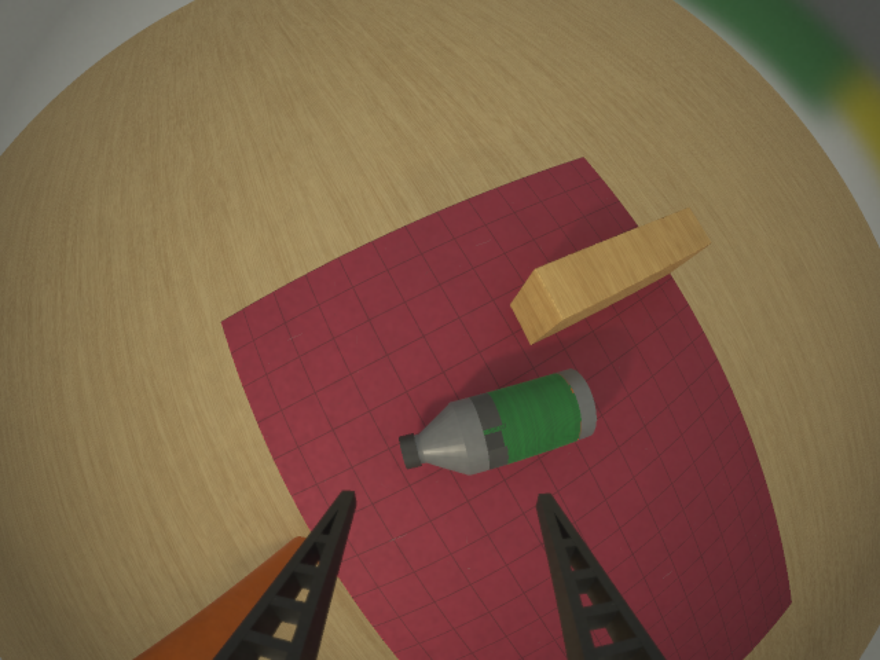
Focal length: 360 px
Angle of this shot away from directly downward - 15 deg
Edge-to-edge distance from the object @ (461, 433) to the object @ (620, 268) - 4 cm
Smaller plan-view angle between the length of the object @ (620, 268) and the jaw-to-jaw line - 26 deg
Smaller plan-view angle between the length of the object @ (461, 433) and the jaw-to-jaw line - 15 deg
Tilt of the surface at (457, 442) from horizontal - 31 deg
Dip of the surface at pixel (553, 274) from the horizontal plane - 0 deg
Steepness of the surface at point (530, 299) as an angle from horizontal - 90 deg
